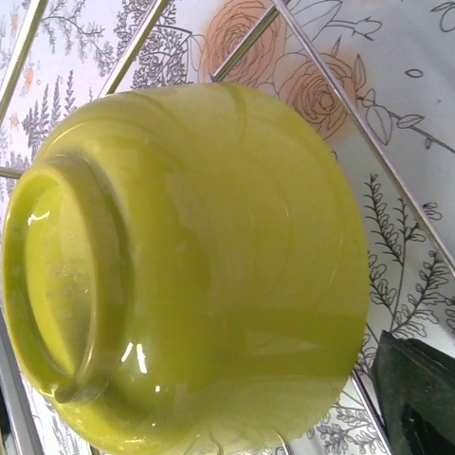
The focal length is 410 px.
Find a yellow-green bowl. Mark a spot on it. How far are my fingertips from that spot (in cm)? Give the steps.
Where the fingertips would meet: pixel (175, 375), depth ≈ 9.5 cm
Yellow-green bowl: pixel (187, 289), depth ≈ 7.3 cm
Forward = object depth - fingertip depth = 7.3 - 9.5 = -2.2 cm
Right of the fingertips ≈ 0.2 cm
Down from the fingertips ≈ -2.3 cm
Straight-line distance = √(forward² + right² + down²) = √((-2.2)² + 0.2² + (-2.3)²) = 3.2 cm
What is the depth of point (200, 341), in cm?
7.4
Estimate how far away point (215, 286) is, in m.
0.074
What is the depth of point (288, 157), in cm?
8.6
